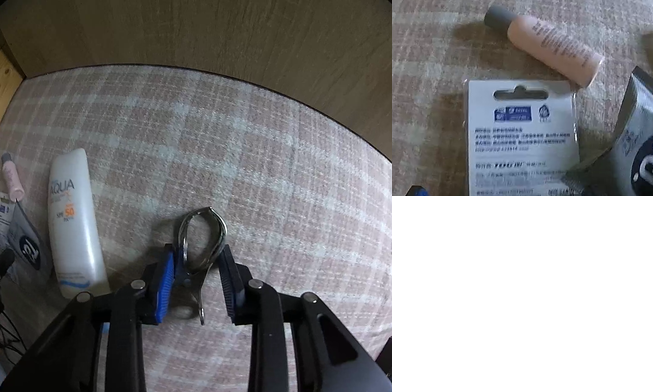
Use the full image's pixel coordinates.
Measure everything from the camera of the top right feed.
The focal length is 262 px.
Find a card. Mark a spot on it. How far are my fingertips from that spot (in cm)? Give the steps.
Where the fingertips would meet: at (506, 184), depth: about 13.1 cm
Card: at (524, 171), depth: about 10.7 cm
Ahead = object depth - fingertip depth = 10.7 - 13.1 = -2.4 cm
Right of the fingertips: about 0.8 cm
Down from the fingertips: about -1.2 cm
Distance = sqrt(ahead^2 + right^2 + down^2) = sqrt((-2.4)^2 + 0.8^2 + (-1.2)^2) = 2.8 cm
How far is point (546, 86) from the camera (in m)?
0.118
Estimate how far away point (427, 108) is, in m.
0.124
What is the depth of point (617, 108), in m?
0.119
